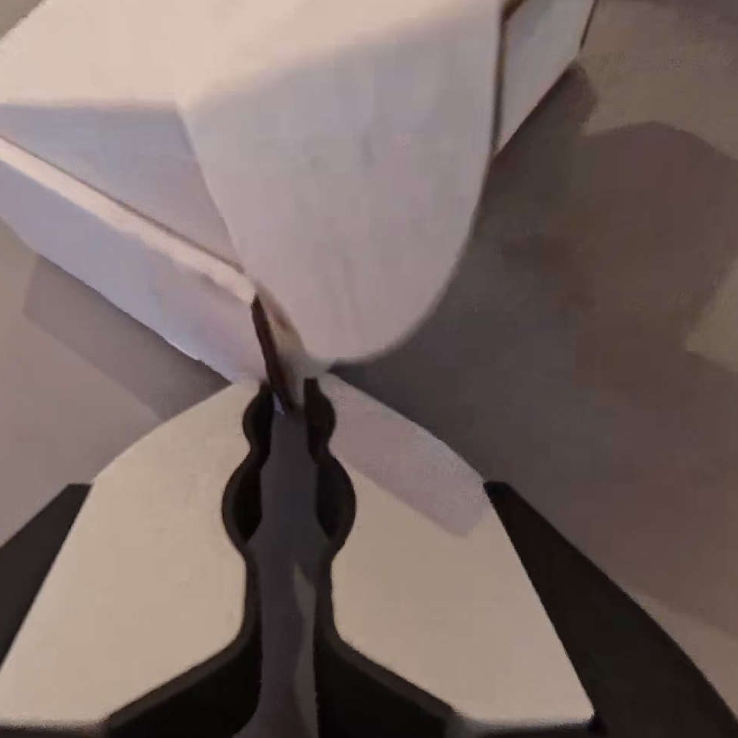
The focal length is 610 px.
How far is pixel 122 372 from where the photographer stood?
17.0 cm

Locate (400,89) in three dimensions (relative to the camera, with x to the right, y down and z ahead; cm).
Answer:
(0.2, -2.3, 5.6)

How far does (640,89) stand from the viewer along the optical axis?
0.703 feet

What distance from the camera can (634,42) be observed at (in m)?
0.22

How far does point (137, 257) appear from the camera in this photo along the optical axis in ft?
0.42

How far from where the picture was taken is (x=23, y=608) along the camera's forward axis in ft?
0.22

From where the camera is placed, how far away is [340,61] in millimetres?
57

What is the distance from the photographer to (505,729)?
61 mm

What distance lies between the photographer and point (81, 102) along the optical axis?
0.356ft

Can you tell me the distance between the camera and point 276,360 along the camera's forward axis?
0.13 m
